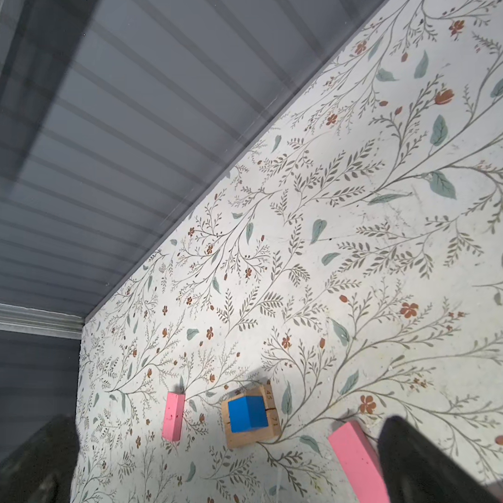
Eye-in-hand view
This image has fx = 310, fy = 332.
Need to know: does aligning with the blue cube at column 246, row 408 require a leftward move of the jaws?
no
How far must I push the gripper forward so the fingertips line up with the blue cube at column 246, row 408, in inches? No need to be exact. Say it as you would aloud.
seven inches
